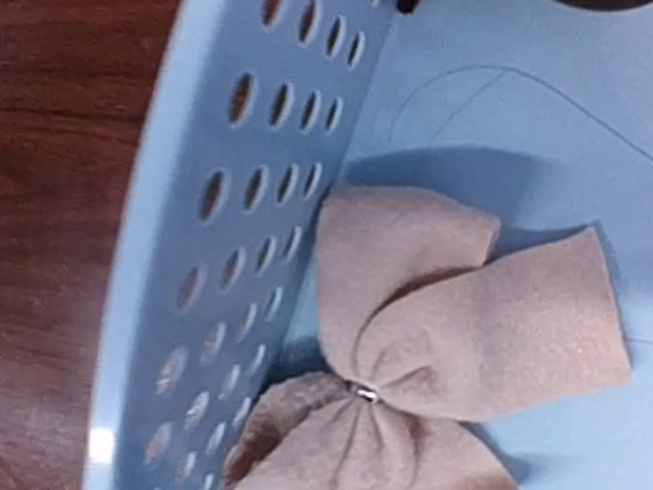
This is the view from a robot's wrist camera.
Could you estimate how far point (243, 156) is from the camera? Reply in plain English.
Point (243, 156) has a depth from the camera of 3.7 in.
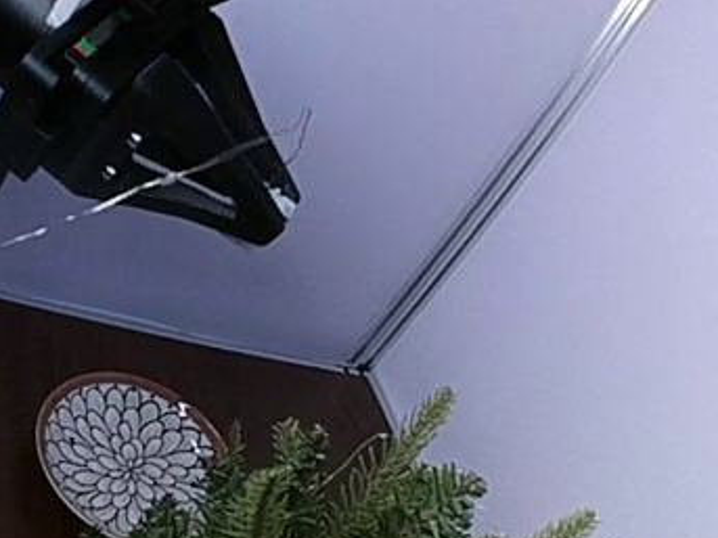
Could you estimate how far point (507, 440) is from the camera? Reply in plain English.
Point (507, 440) has a depth from the camera of 34.0 in.
